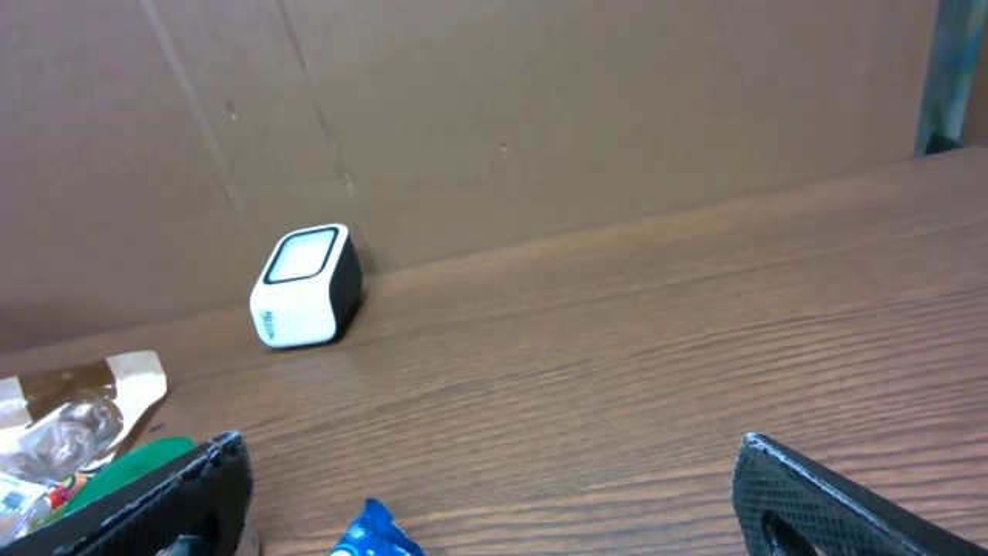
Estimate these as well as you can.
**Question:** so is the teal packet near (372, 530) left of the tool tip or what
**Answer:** yep

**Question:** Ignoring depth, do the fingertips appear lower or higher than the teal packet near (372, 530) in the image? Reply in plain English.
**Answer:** In the image, the fingertips appear higher than the teal packet near (372, 530).

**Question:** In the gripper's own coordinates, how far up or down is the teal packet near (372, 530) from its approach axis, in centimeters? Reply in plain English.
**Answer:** The up/down move of the end effector in its own frame that lines it up with the teal packet near (372, 530) is 15.8 cm down.

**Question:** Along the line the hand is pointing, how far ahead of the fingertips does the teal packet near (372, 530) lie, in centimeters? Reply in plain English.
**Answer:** The along-axis distance from the fingertips to the teal packet near (372, 530) works out to 10.9 cm.

